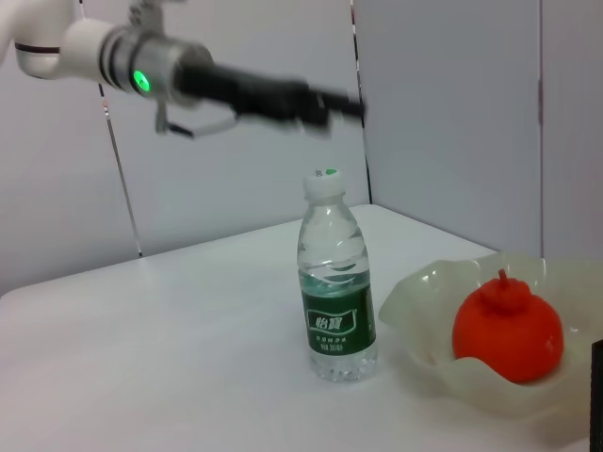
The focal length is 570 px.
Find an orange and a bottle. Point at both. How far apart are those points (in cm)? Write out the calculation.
Orange: at (508, 325), depth: about 44.6 cm
Bottle: at (336, 283), depth: about 45.3 cm
Difference across the image: about 13.6 cm
Depth difference = 45.3 - 44.6 = 0.7 cm
Straight-line distance = sqrt(difference across the image^2 + depth difference^2) = sqrt(13.6^2 + 0.7^2) = 13.6 cm
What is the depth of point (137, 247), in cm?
87.9
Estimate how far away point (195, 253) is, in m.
0.861
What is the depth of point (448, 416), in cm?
42.8
